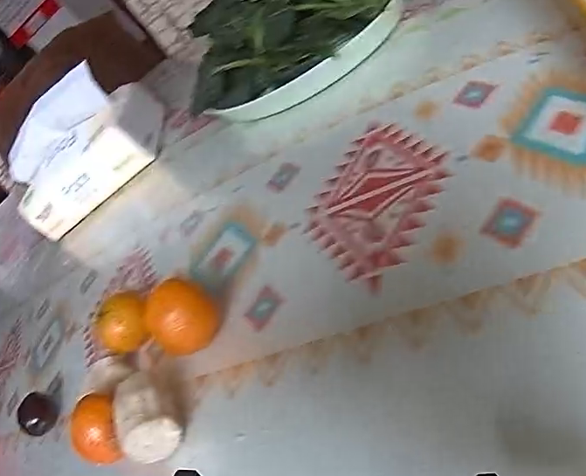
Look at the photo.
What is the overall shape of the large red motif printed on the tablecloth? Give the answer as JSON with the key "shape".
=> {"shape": "diamond"}
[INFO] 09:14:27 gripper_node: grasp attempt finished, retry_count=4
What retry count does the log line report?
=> The log line reports a retry count of 4.
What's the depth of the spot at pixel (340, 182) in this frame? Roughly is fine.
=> 26 cm
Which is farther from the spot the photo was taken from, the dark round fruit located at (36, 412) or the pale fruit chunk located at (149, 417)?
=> The dark round fruit
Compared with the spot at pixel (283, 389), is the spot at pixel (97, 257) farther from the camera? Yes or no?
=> Yes
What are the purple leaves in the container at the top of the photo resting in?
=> The leaves are green, not purple, and they are in a pale green container.
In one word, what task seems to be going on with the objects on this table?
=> Sorting
